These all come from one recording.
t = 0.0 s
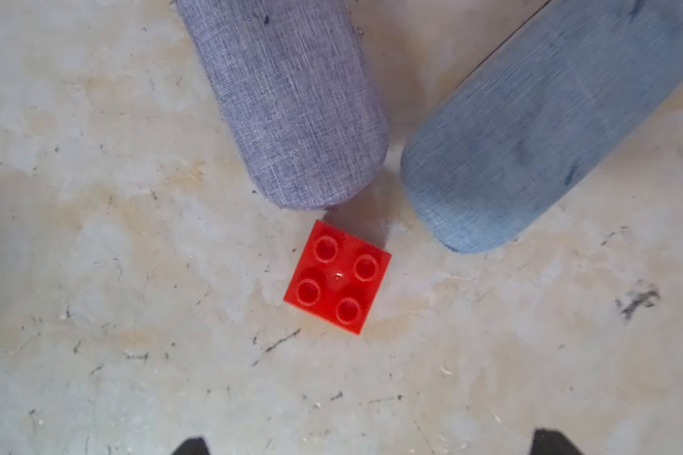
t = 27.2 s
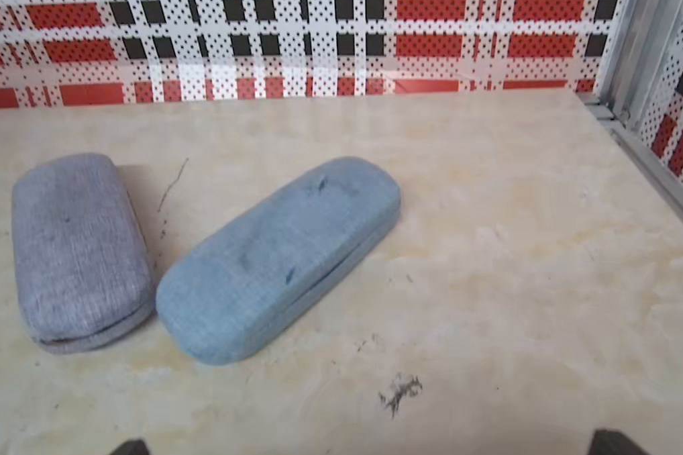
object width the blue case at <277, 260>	2.5 in
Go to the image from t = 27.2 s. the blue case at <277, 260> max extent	6.4 in
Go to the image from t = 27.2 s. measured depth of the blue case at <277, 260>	9.6 in
